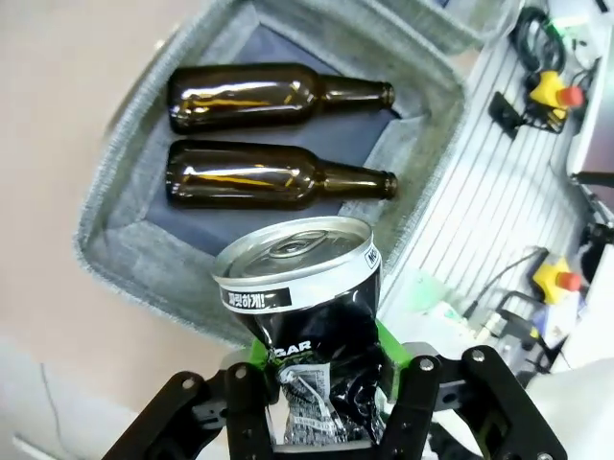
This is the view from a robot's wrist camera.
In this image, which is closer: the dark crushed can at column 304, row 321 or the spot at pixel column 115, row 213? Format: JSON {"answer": "dark crushed can at column 304, row 321"}
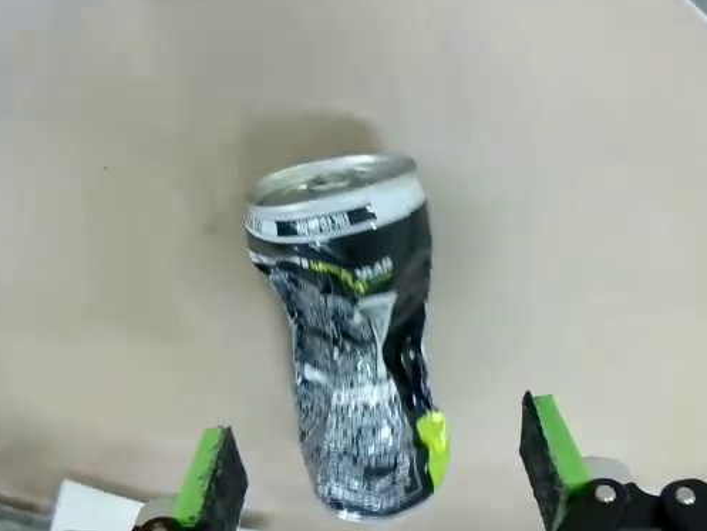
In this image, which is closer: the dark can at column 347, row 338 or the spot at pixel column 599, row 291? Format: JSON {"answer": "dark can at column 347, row 338"}
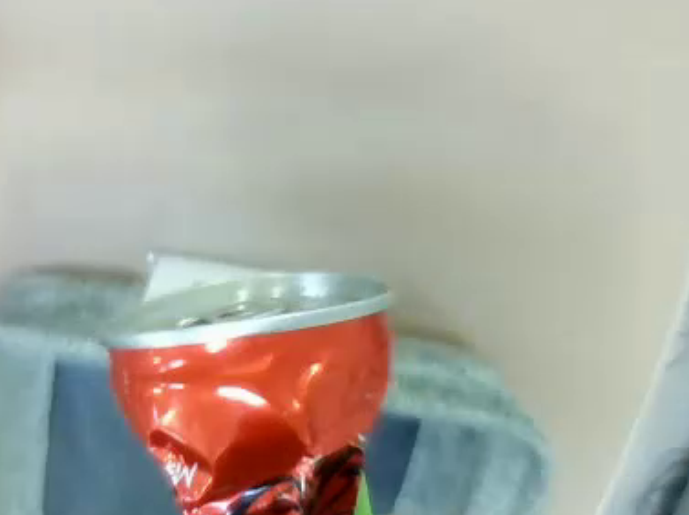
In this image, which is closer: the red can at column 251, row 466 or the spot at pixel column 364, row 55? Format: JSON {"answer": "red can at column 251, row 466"}
